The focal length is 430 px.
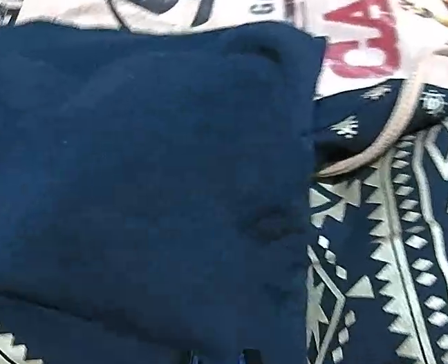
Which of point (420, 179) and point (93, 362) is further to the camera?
point (420, 179)

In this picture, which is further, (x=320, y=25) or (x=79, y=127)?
(x=320, y=25)

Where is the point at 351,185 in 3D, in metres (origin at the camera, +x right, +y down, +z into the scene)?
(0.045, 0.000, 0.147)

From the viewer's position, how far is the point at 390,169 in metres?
0.141

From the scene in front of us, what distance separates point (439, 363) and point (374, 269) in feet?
0.115

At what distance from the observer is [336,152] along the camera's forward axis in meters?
0.149

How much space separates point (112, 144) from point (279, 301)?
0.070 m

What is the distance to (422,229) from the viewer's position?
0.398ft

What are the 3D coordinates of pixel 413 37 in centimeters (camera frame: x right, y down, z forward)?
(9.3, -7.6, 18.9)

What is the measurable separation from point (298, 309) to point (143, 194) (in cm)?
5.8

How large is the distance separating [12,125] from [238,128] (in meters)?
0.080

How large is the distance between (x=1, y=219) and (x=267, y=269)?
3.38 inches

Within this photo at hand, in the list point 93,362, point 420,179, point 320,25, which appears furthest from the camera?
point 320,25

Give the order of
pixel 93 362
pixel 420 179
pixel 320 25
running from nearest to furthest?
pixel 93 362 → pixel 420 179 → pixel 320 25

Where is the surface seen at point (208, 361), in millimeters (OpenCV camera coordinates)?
(-4, 49, 110)

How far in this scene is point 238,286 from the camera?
0.121m

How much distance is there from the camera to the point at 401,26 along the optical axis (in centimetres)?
19.3

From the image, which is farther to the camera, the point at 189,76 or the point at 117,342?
the point at 189,76

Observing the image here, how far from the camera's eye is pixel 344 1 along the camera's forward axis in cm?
20.4

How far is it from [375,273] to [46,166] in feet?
0.353

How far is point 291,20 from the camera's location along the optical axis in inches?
8.40

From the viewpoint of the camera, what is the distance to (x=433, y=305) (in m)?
0.108

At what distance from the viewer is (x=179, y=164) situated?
0.421 ft
